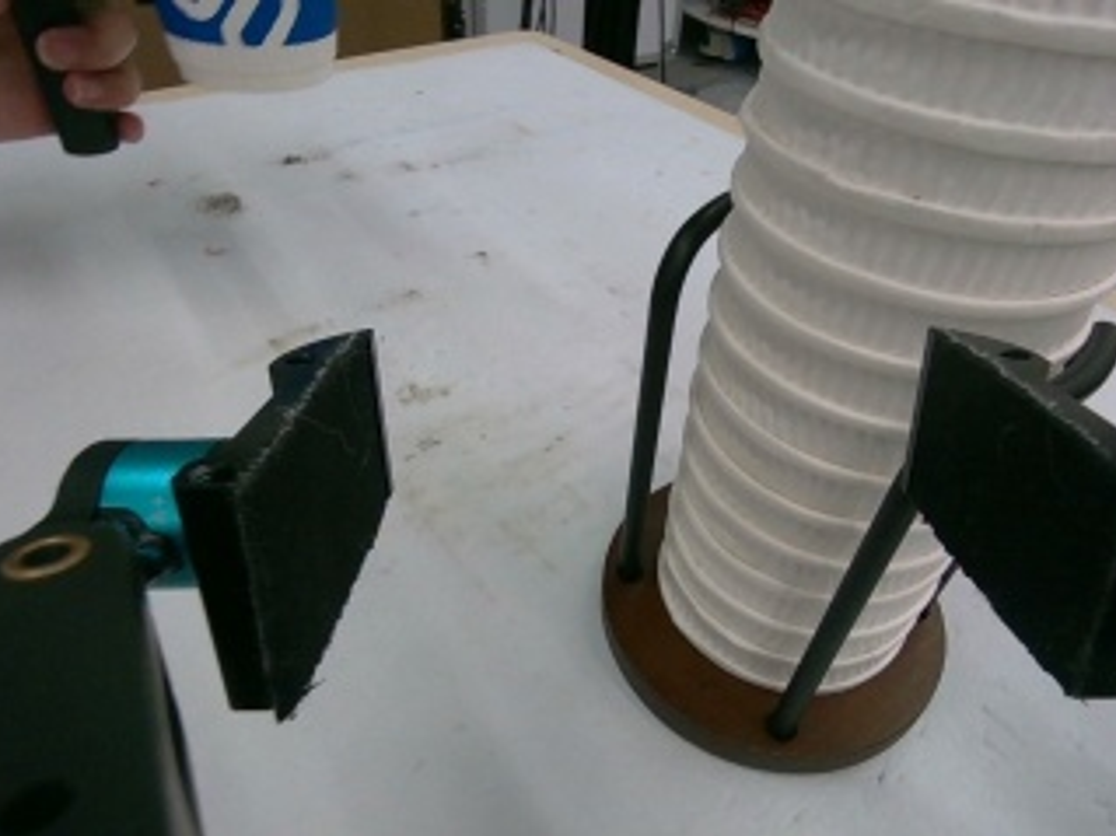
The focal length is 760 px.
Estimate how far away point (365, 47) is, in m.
1.901
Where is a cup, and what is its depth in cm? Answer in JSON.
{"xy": [250, 43], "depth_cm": 26.4}
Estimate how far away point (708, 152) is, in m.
0.528
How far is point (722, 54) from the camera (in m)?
2.885
